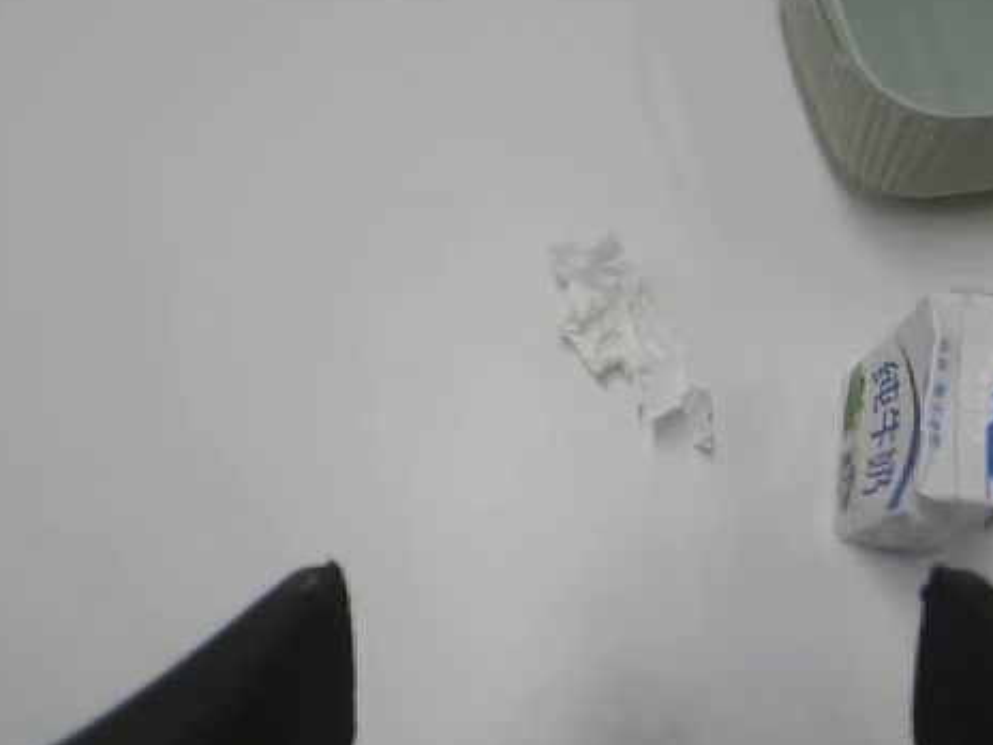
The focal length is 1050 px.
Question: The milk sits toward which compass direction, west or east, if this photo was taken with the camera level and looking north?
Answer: east

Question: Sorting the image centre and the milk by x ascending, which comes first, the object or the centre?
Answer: the centre

